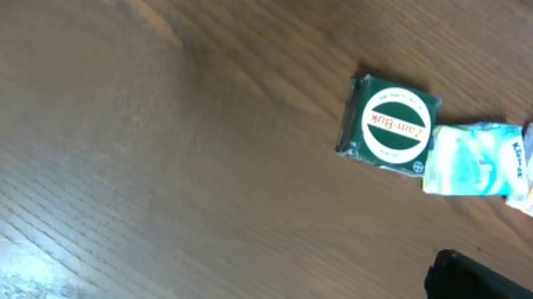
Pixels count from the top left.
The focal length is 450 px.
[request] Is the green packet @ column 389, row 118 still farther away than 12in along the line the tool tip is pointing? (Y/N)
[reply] N.
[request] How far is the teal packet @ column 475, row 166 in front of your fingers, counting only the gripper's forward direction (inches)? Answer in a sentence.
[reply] Ignoring sideways offset, the teal packet @ column 475, row 166 is ahead of the fingertips along the approach axis by 8in.
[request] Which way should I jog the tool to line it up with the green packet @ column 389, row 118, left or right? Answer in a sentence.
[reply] To center on the green packet @ column 389, row 118, the arm must translate right.
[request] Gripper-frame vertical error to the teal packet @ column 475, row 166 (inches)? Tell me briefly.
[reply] Move the gripper 4in down.
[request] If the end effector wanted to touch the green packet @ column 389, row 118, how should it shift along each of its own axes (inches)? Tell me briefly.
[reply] You'd move 5in right, 3in down and 9in forward.
